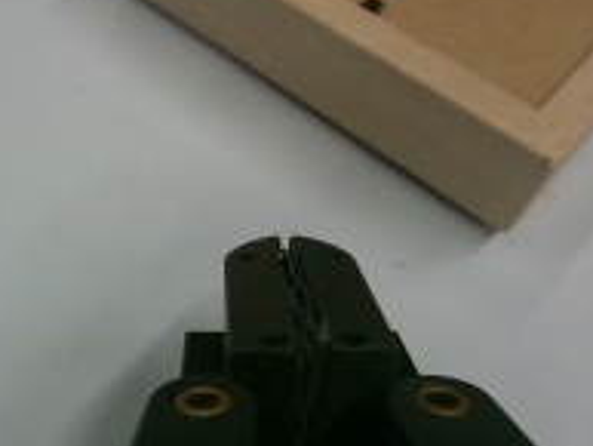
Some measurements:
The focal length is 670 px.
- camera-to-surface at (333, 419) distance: 7.5 cm
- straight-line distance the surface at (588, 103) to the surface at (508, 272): 3.7 cm
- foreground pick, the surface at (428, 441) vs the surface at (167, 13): the surface at (428, 441)
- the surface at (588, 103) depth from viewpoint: 14.0 cm
